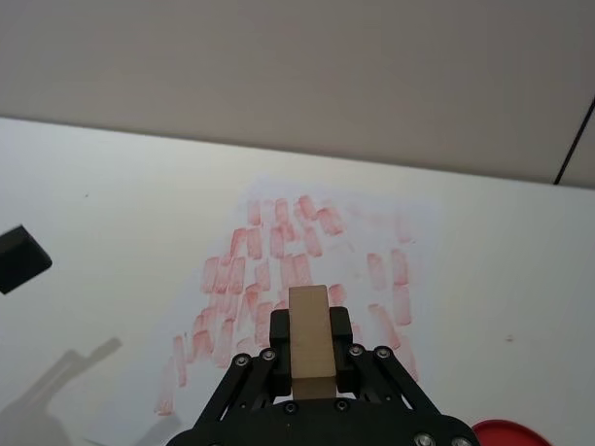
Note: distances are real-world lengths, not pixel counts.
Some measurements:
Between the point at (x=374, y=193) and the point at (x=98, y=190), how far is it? about 312 millimetres
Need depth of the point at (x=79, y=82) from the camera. about 511 millimetres
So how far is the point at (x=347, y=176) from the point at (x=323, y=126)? about 65 millimetres
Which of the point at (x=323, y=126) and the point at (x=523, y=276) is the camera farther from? the point at (x=323, y=126)
